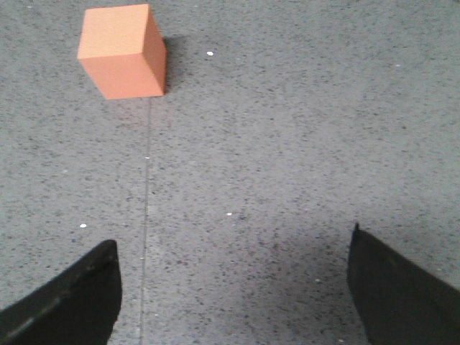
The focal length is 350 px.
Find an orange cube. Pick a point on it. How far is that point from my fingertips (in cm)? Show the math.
Where the fingertips would meet: at (236, 261), depth ≈ 11.7 cm
Orange cube: at (122, 49), depth ≈ 31.3 cm
Forward = object depth − fingertip depth = 31.3 − 11.7 = 19.6 cm
Right of the fingertips ≈ -9.5 cm
Down from the fingertips ≈ -13.2 cm
Total distance = √(forward² + right² + down²) = √(19.6² + (-9.5)² + (-13.2)²) = 25.5 cm
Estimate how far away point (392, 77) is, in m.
0.347
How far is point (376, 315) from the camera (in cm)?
9.7
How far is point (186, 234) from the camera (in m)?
0.299
